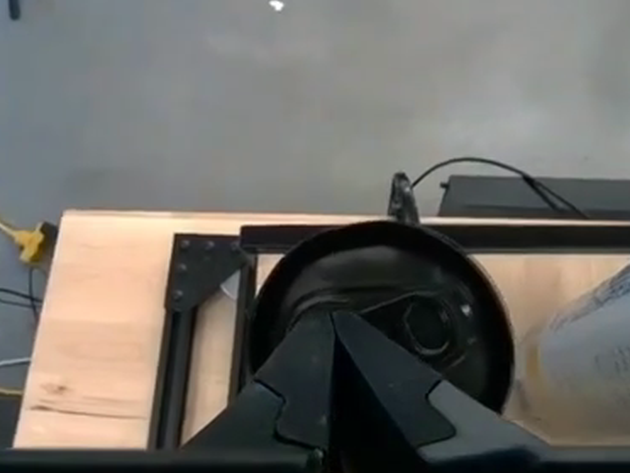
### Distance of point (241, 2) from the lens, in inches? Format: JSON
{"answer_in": 64.5}

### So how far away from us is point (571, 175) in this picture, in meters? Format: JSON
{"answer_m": 1.369}

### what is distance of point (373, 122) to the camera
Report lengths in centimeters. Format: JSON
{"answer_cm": 146.3}

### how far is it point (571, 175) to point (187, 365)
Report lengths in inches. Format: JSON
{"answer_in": 48.2}

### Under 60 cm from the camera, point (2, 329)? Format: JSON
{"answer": false}

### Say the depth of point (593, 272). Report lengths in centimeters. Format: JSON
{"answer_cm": 26.9}

